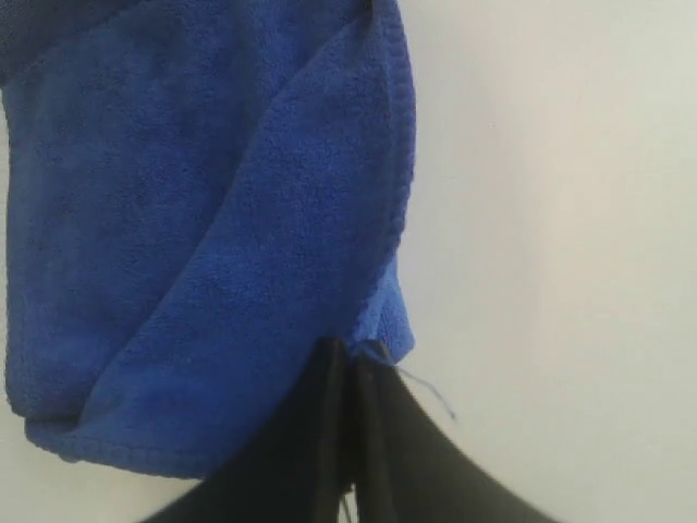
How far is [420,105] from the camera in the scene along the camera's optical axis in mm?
198

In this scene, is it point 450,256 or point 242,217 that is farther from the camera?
point 450,256

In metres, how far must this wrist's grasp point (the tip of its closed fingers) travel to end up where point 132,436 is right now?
0.06

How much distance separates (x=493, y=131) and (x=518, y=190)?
0.02 m

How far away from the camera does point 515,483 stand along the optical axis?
17.6 cm

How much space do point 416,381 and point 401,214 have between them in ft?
0.23

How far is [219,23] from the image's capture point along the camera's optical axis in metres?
0.19

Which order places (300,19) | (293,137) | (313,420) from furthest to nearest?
(300,19), (293,137), (313,420)

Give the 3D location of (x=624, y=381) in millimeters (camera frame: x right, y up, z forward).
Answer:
(89, -46, 173)

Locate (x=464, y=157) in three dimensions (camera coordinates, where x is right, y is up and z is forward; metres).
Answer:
(0.042, 0.029, 0.193)

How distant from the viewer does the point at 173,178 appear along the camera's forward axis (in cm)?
18.6

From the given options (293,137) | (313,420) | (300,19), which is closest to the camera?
(313,420)

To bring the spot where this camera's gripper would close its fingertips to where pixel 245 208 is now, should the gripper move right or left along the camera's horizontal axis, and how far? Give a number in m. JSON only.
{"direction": "left", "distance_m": 0.028}

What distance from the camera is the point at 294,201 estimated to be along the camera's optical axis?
14.7 centimetres

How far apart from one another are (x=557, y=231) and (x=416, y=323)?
0.06m

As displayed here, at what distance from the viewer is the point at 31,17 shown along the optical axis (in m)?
0.21

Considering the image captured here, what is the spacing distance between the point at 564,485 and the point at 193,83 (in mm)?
184

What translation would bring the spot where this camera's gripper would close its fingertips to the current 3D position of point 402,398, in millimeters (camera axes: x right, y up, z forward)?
(10, 5, -30)

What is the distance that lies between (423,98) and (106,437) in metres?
0.15

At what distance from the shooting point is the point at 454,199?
19.1 centimetres

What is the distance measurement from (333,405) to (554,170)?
0.13 m

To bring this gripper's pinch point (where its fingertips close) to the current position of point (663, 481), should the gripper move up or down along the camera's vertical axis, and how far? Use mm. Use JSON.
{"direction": "down", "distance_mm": 43}

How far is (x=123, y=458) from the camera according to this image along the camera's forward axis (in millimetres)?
133

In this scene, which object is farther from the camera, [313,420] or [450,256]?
[450,256]

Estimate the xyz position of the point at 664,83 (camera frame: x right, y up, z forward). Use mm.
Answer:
(107, 52, 183)

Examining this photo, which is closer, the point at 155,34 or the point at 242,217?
the point at 242,217

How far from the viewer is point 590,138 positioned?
0.607 feet
